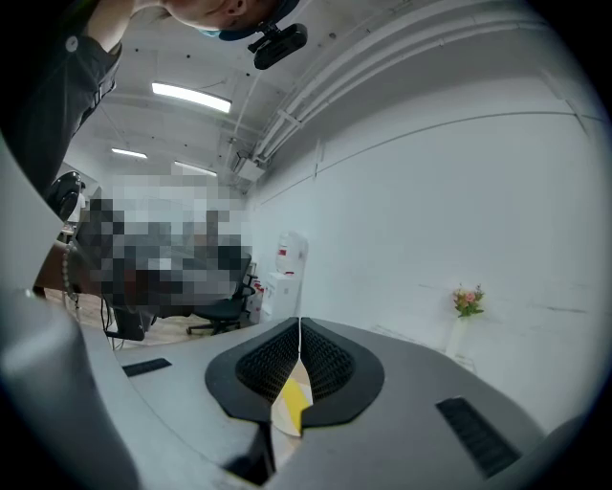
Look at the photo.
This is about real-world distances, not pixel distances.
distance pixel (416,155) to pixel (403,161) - 10.4 centimetres
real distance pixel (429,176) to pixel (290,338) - 111.4 centimetres
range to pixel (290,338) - 8.9 centimetres
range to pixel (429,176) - 68.4 centimetres
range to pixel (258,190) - 384.2 centimetres
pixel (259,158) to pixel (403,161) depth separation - 162.5 centimetres
